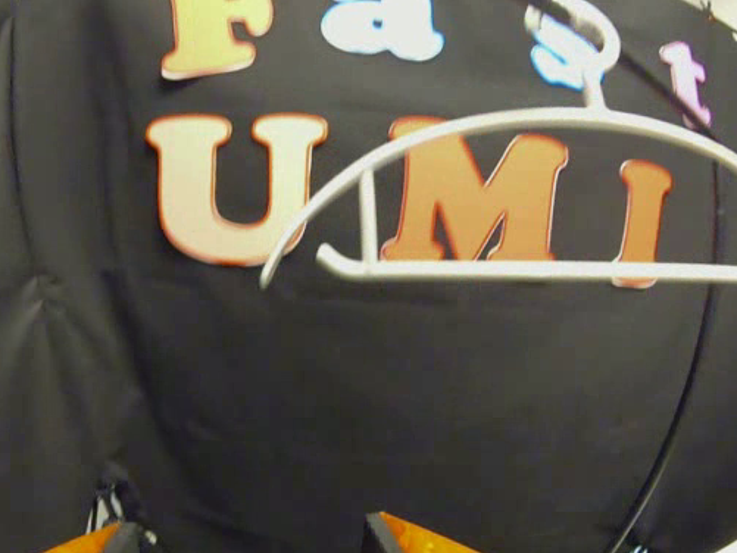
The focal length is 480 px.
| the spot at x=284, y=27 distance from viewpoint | 78.2 cm. |
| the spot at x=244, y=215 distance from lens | 83.6 cm. |
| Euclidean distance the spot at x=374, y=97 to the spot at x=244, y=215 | 35.0 cm. |
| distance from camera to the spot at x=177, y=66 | 76.9 cm. |
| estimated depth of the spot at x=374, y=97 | 81.9 cm. |
